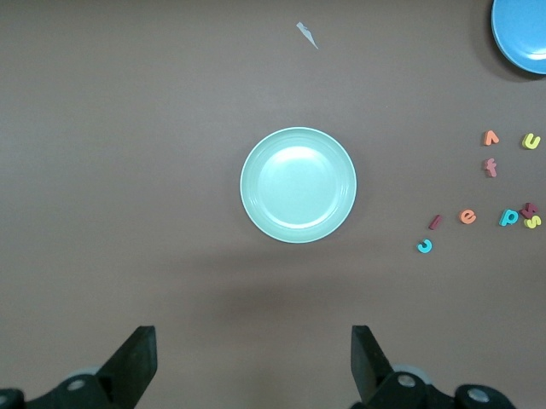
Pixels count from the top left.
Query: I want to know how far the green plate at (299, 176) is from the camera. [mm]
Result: About 579 millimeters
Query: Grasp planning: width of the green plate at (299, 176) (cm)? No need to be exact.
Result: About 20 centimeters
